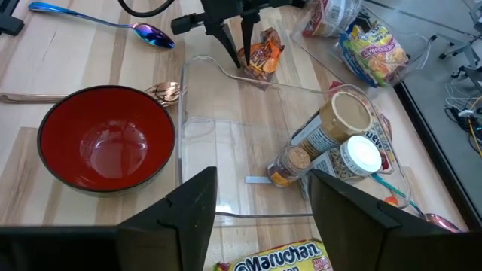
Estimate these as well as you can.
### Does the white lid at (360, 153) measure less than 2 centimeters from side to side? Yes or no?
No

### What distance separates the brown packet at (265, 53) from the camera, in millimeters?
439 millimeters

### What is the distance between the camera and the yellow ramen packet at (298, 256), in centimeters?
25.9 centimeters

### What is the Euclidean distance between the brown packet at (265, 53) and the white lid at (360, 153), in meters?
0.257 meters

